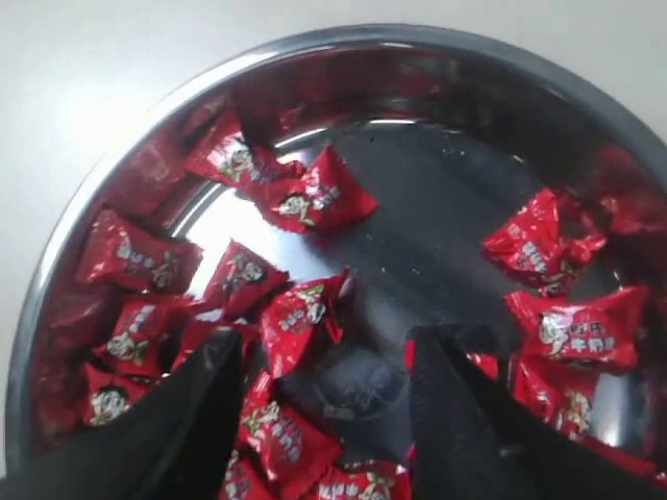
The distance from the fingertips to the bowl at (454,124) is 115 millimeters.
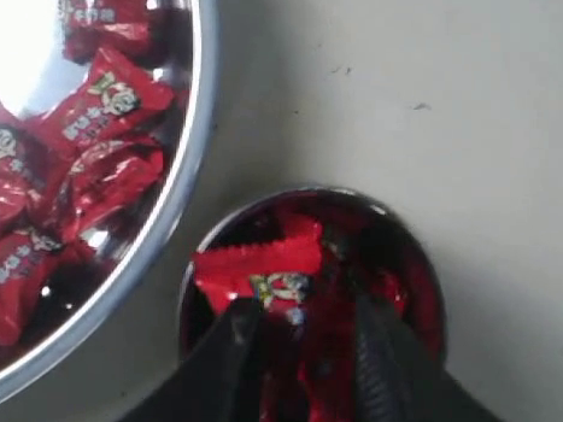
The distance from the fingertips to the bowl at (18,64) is 156 millimeters.
